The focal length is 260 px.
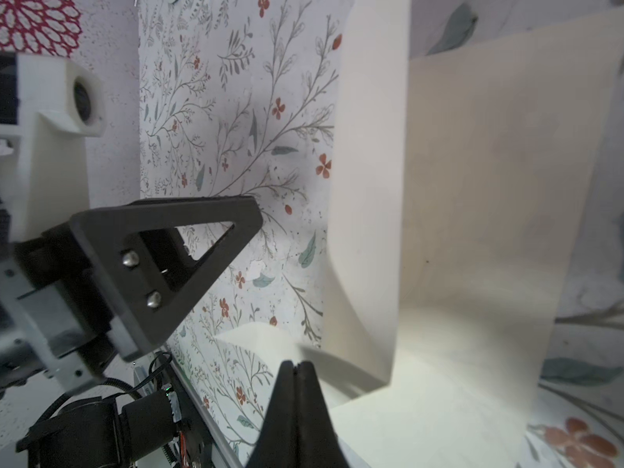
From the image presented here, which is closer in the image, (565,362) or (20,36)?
(565,362)

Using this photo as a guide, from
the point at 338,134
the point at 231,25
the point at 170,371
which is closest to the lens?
the point at 338,134

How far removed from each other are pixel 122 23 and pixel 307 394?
68.8cm

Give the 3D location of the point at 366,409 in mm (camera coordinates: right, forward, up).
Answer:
(30, 149, -91)

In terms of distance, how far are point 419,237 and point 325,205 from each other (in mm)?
58

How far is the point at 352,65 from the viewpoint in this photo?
0.465 feet

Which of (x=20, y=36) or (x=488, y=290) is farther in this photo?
(x=20, y=36)

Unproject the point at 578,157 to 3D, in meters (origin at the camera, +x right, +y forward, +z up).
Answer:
(0.084, 0.087, 0.023)

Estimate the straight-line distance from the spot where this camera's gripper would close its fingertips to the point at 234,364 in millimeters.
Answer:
186

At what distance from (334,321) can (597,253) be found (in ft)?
0.37

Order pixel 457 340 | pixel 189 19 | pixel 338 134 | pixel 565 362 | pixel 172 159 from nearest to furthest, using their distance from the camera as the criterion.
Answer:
pixel 565 362
pixel 457 340
pixel 338 134
pixel 189 19
pixel 172 159

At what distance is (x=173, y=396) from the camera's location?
0.36m

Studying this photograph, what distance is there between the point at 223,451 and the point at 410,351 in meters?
0.27

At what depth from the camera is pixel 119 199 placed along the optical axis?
52.5 cm

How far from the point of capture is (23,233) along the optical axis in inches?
4.34

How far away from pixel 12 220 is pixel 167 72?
319 mm

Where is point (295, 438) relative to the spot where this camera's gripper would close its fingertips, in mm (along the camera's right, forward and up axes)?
(2, -29, 1)

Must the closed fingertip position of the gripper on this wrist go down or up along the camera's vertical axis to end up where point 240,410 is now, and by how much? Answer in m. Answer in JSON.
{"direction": "down", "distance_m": 0.109}

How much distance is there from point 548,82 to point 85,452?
0.44 m

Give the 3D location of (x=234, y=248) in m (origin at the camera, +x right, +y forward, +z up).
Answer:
(-0.040, 0.134, -0.007)

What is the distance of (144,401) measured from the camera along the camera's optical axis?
330 mm

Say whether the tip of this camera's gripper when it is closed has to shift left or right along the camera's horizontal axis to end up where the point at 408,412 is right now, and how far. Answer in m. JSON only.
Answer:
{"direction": "right", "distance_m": 0.053}

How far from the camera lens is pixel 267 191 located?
202mm

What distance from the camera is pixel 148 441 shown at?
0.991 ft

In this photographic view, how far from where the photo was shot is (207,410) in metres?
0.31

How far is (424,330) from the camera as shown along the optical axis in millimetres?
124

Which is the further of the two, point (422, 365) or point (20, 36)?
point (20, 36)
